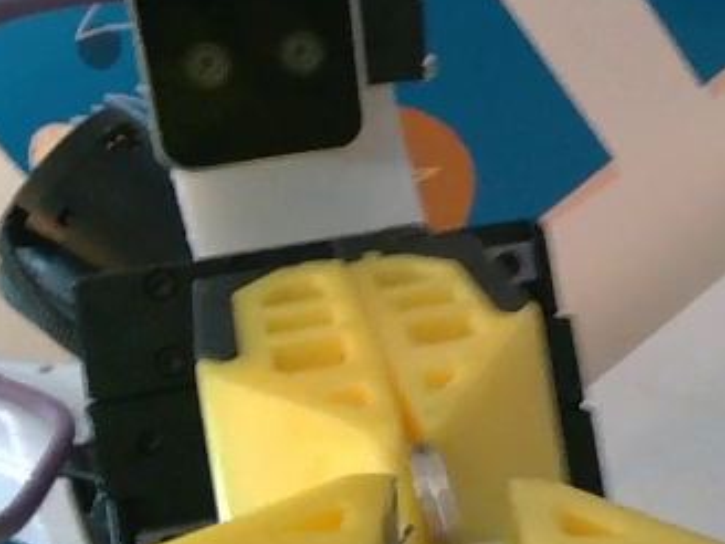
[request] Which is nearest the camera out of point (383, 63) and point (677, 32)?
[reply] point (383, 63)
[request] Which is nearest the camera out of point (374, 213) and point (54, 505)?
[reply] point (374, 213)
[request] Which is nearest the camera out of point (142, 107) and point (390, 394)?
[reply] point (390, 394)
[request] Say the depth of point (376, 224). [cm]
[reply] about 19.7cm
